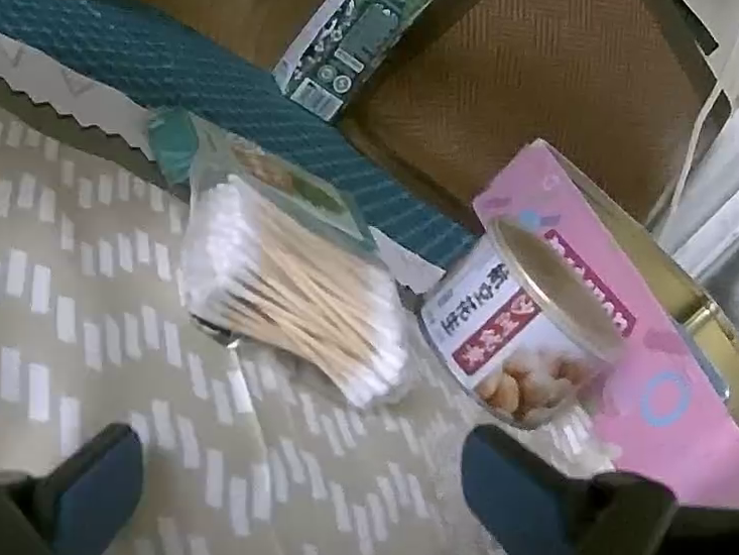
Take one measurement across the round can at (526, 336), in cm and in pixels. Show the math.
True span ≈ 7.7 cm
Opposite edges: (456, 265), (582, 392)
Span in pixels = sqrt((582 - 456)^2 + (392 - 265)^2) = 179 px
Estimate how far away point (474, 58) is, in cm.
55.3
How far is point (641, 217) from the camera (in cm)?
69.0
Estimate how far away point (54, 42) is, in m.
0.286
